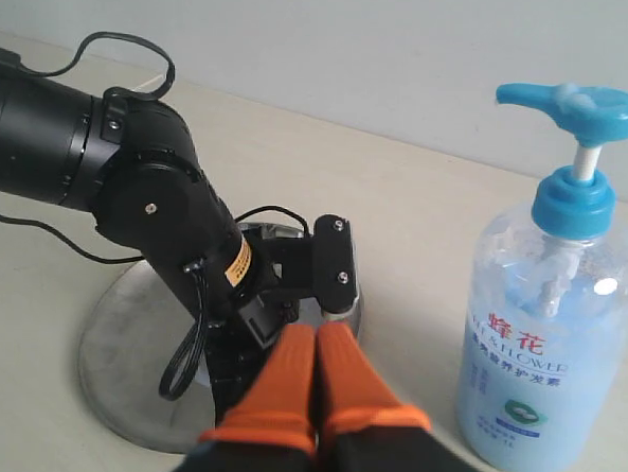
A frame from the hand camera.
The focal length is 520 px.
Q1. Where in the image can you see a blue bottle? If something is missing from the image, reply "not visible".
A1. (550, 346)

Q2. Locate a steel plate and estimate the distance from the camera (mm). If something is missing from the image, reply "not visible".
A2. (120, 356), 474mm

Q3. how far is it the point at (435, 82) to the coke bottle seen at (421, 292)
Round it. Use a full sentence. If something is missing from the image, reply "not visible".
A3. not visible

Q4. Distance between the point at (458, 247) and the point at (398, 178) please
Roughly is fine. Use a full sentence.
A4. The distance from the point at (458, 247) to the point at (398, 178) is 134mm.

